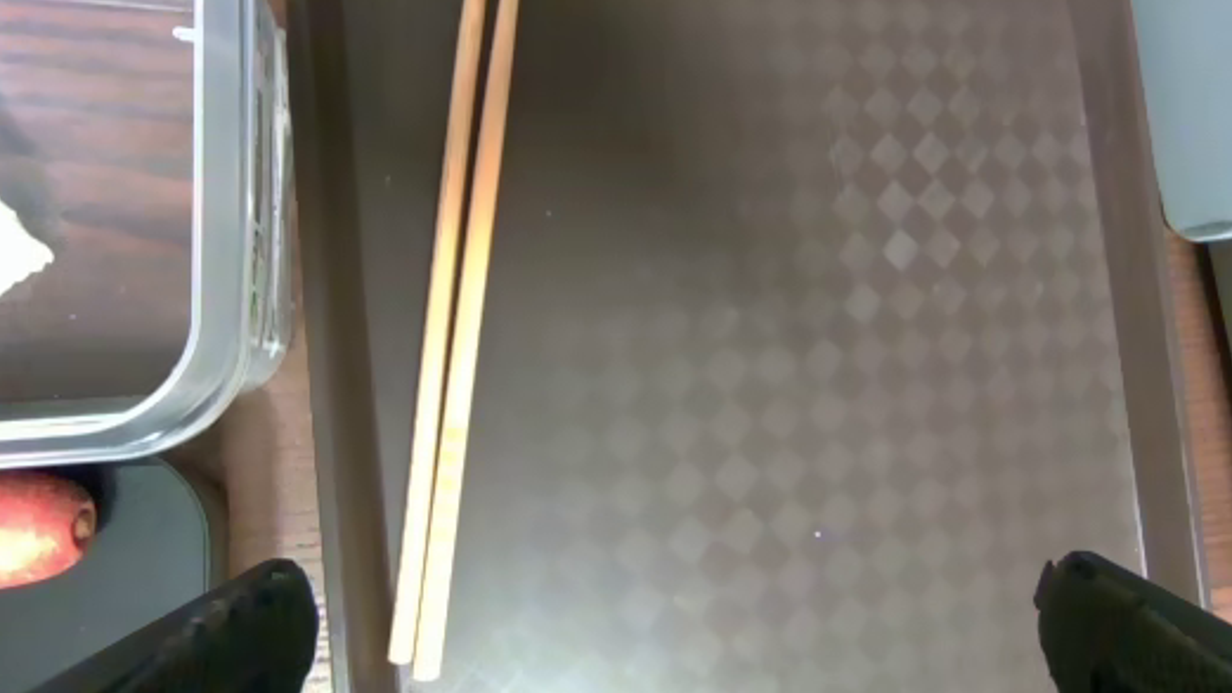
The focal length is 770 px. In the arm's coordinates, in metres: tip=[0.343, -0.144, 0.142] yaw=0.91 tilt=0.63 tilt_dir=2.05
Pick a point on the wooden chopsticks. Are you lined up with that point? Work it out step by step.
Wooden chopsticks: at (464, 280)
Going straight down, the gripper lands at: (534, 484)
Offset right in the image ≈ -0.023 m
Offset up in the image ≈ 0.061 m
Image right, in the arm's axes = (cos(yaw), sin(yaw)) = (cos(0.91), sin(0.91)) = (0.614, 0.790)
Image up, in the arm's axes = (-sin(yaw), cos(yaw)) = (-0.790, 0.614)
Move = offset right × image right + offset up × image up = -0.023 × (0.614, 0.790) + 0.061 × (-0.790, 0.614) = (-0.062, 0.019) m
New position = tip + move = (0.343, -0.144) + (-0.062, 0.019) = (0.281, -0.125) m
Length of the move = √((-0.062)² + 0.019²) = 0.065 m
Lined up (within 0.02 m)? 0.065 ≥ 0.02, so no
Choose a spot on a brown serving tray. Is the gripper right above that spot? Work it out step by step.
Brown serving tray: at (864, 254)
Going straight down, the gripper lands at: (534, 484)
Offset right in the image ≈ 0.112 m
Offset up in the image ≈ 0.079 m
Image right, in the arm's axes = (cos(yaw), sin(yaw)) = (cos(0.91), sin(0.91)) = (0.614, 0.790)
Image up, in the arm's axes = (-sin(yaw), cos(yaw)) = (-0.790, 0.614)
Move = offset right × image right + offset up × image up = 0.112 × (0.614, 0.790) + 0.079 × (-0.790, 0.614) = (0.006, 0.137) m
New position = tip + move = (0.343, -0.144) + (0.006, 0.137) = (0.349, -0.007) m
Length of the move = √(0.006² + 0.137²) = 0.137 m
Lined up (within 0.02 m)? 0.137 ≥ 0.02, so no
